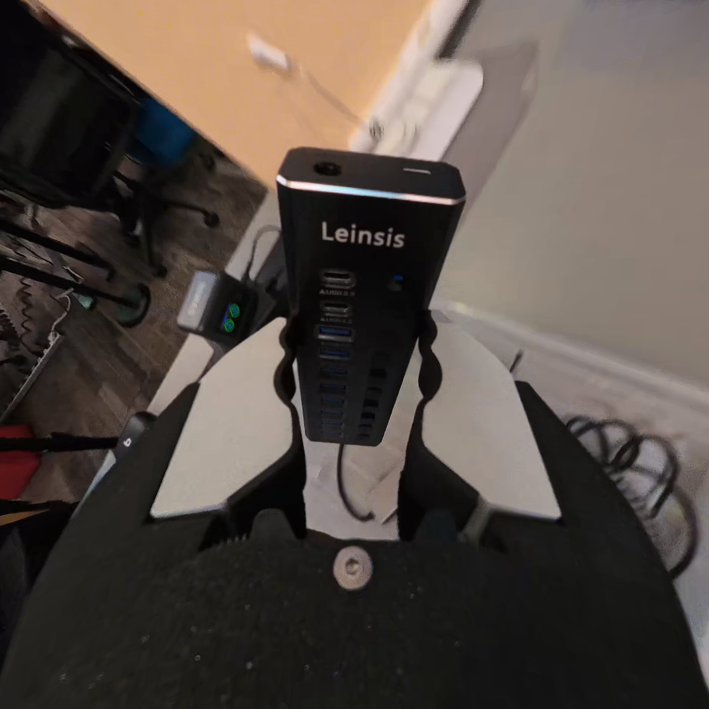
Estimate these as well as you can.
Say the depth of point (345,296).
Roughly 11 centimetres.
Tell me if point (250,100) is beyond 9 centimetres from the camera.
Yes.
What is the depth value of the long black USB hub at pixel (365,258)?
Roughly 10 centimetres.
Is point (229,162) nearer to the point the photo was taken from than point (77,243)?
Yes.
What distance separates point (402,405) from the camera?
Roughly 32 centimetres.
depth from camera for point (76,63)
Roughly 111 centimetres.
